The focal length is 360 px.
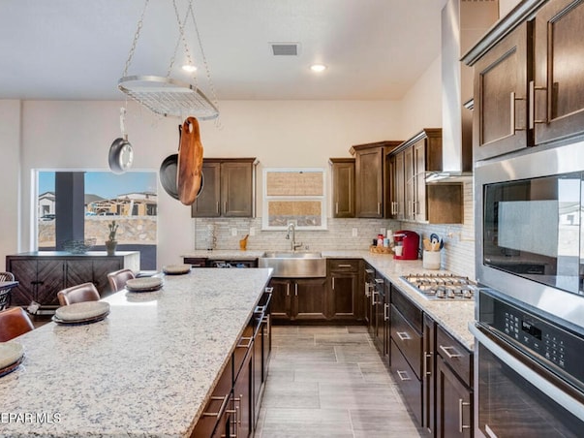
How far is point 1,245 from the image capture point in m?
5.18

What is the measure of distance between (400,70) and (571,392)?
3.77m

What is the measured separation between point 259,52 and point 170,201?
2562mm

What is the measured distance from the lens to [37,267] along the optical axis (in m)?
4.68

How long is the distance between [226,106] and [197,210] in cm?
156

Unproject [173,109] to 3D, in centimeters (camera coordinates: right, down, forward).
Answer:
(-78, -72, 240)

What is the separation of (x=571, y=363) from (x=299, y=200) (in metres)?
4.38

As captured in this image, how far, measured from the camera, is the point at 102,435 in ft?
2.69

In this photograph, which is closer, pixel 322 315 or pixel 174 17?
pixel 174 17

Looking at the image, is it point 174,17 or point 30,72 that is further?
point 30,72

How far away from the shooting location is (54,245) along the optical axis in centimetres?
554

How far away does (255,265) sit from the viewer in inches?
177

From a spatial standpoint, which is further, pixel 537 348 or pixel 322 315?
pixel 322 315

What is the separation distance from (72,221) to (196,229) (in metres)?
1.99

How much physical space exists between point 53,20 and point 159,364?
10.6ft

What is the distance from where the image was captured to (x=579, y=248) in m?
0.86

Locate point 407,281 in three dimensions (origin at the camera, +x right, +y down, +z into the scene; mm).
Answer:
(893, 484, 2789)

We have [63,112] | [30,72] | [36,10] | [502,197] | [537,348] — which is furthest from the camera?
[63,112]

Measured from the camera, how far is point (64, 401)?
95 cm

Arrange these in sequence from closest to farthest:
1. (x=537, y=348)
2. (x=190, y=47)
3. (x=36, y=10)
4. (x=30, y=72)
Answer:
1. (x=537, y=348)
2. (x=36, y=10)
3. (x=190, y=47)
4. (x=30, y=72)

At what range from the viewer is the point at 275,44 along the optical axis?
11.1 feet

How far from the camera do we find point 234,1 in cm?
271

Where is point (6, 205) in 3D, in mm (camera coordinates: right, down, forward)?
(-4031, -184, 5185)
